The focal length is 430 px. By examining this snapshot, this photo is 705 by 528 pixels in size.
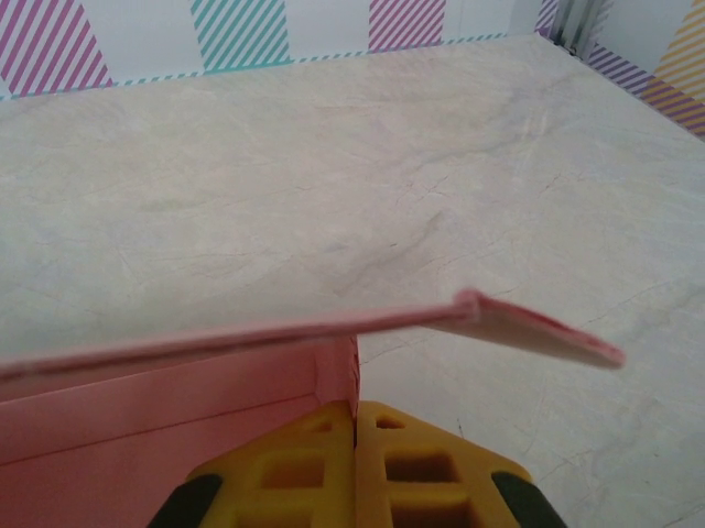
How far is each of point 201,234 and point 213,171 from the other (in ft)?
0.213

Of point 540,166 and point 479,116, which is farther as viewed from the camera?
point 479,116

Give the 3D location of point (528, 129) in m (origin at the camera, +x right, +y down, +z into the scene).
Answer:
(0.147, -0.111, 0.349)

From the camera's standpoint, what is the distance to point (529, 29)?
512 millimetres

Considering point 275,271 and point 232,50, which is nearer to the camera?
point 275,271

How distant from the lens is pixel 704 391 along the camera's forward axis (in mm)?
199

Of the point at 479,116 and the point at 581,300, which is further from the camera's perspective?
the point at 479,116

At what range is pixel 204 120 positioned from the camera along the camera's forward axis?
0.352 m

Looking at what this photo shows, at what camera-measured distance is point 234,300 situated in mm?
231

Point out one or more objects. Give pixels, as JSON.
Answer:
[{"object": "box", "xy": [132, 418]}]

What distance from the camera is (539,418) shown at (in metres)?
0.190

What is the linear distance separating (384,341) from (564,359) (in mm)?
86

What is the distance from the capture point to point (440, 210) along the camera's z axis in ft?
0.922

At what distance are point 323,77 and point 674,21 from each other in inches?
13.66

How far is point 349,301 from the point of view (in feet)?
0.758

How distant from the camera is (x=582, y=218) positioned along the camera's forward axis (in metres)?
0.278

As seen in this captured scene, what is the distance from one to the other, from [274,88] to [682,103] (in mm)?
401

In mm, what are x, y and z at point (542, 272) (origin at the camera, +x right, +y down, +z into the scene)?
(112, 4, 247)
